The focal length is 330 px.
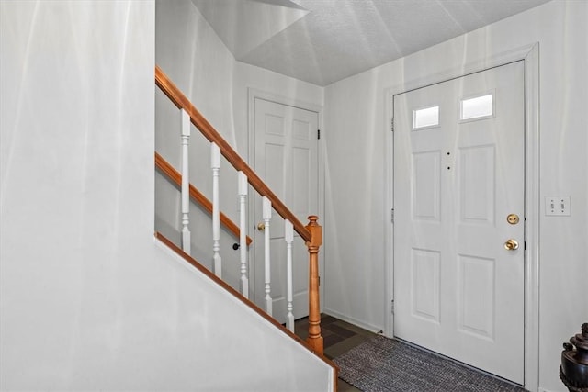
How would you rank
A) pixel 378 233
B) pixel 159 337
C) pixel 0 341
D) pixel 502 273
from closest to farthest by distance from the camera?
pixel 0 341 < pixel 159 337 < pixel 502 273 < pixel 378 233

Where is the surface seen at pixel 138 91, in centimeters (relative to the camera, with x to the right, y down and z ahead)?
(-62, -42, 132)

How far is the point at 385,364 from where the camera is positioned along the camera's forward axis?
2.32 m

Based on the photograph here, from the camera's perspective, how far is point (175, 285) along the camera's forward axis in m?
1.39

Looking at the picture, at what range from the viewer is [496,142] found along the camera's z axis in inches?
84.3

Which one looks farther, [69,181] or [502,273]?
[502,273]

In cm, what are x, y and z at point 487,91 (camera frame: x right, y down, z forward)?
(128, -69, 218)

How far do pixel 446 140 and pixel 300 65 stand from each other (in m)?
1.33

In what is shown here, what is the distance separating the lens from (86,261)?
4.00ft

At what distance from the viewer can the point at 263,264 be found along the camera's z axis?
282 cm

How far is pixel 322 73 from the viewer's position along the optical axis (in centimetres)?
298

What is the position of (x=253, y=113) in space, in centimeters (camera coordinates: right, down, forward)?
(-35, -70, 279)

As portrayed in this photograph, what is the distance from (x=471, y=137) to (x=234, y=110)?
1777mm

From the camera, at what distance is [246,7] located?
227 centimetres

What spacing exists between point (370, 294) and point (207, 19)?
260 centimetres

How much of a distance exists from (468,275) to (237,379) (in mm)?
1677

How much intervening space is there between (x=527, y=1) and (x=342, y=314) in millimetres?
2730

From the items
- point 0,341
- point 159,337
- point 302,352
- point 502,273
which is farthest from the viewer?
point 502,273

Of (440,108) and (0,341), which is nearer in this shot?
(0,341)

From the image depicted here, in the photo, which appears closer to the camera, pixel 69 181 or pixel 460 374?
pixel 69 181

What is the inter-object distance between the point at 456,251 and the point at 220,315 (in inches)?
67.7

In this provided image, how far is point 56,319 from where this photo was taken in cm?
117

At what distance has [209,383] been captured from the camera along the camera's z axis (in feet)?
4.85
